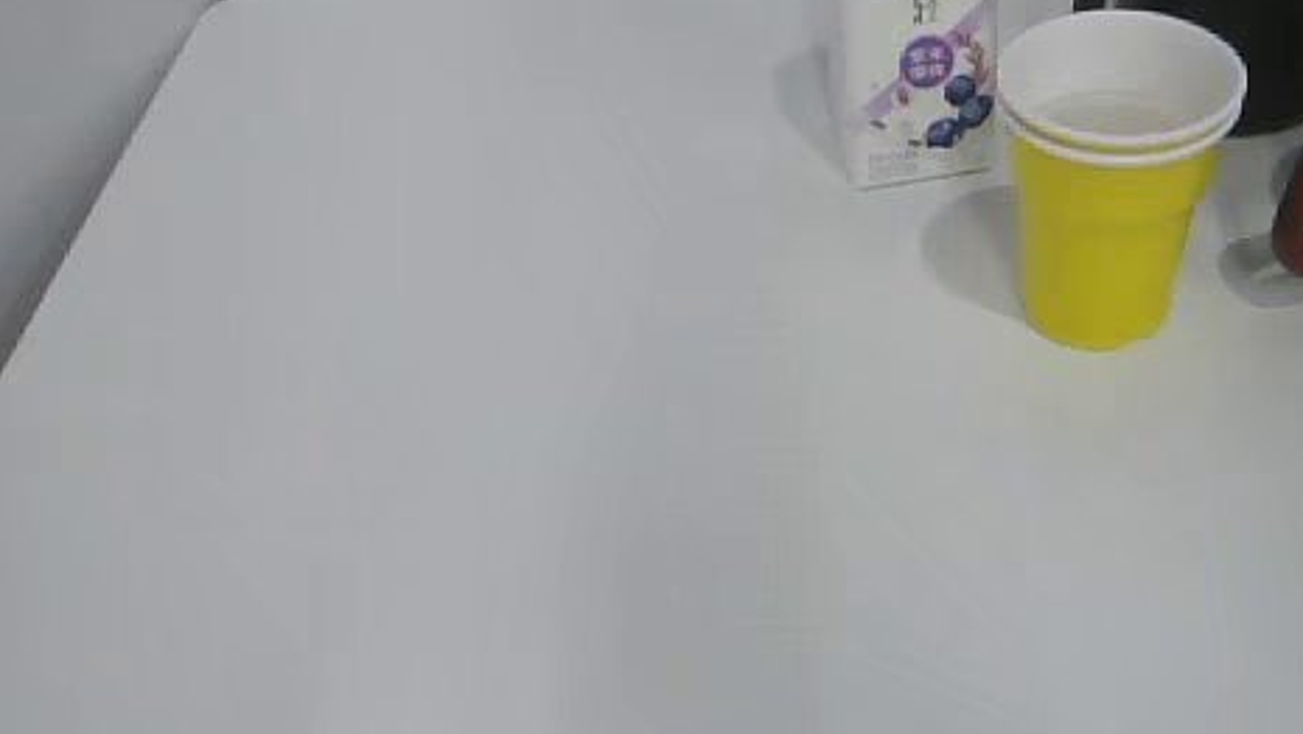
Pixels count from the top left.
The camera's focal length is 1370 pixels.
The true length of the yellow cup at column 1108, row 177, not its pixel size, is 4.0 inches.
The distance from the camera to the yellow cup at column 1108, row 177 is 15.4 inches.
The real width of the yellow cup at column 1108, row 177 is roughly 2.2 inches.
